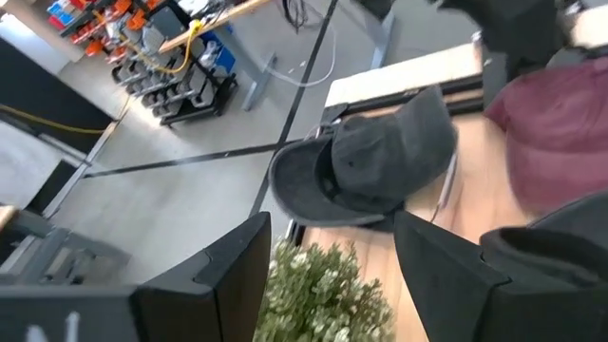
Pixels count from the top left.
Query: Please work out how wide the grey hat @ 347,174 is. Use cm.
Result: 17cm
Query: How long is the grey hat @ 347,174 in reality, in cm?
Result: 26cm
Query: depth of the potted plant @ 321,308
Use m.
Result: 0.28m
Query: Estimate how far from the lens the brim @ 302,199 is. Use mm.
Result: 469mm
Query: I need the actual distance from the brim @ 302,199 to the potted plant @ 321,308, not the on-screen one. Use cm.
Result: 20cm
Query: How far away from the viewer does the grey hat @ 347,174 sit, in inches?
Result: 19in
